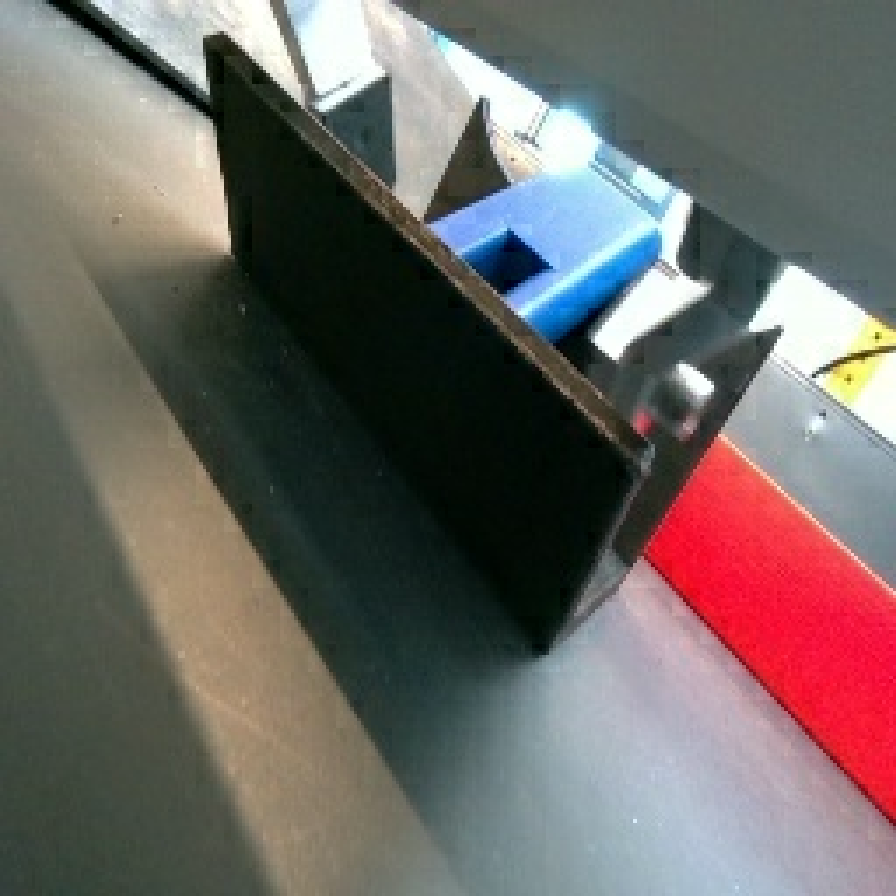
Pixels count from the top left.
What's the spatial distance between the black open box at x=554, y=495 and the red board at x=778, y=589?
173 millimetres
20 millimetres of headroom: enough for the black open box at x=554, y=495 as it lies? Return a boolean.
False
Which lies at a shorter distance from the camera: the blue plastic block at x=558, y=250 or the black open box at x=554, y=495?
The black open box
